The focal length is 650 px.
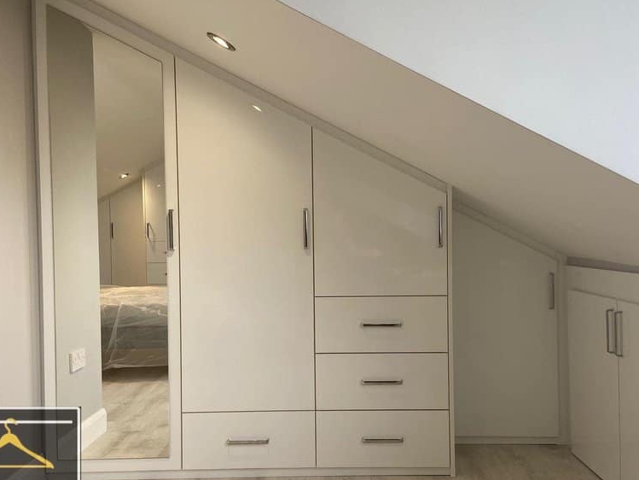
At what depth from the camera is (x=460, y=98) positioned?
164 cm

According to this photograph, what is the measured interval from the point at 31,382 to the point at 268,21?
179 cm

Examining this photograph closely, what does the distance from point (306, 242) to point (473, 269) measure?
0.91m

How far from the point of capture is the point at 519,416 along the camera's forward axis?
3.14 m

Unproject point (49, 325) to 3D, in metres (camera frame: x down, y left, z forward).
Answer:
(0.36, 1.14, 2.71)

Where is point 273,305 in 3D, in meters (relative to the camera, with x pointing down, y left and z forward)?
(0.28, 0.20, 2.78)

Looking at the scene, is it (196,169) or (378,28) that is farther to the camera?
(196,169)

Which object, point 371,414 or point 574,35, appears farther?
point 371,414

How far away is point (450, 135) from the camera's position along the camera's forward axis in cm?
204

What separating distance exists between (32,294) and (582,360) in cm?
237

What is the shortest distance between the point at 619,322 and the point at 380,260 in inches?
38.1

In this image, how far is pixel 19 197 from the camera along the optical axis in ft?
8.50

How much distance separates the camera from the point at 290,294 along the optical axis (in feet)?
9.12

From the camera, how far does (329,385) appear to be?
277 centimetres

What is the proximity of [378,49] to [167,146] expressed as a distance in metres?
1.41

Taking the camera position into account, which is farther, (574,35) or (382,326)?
(382,326)

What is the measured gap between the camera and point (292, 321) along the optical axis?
2.78 m

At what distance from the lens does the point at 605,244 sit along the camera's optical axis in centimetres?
229

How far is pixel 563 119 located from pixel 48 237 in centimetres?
209

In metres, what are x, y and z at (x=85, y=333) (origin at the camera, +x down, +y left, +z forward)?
(0.40, 1.00, 2.76)

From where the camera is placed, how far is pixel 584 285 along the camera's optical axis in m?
2.79
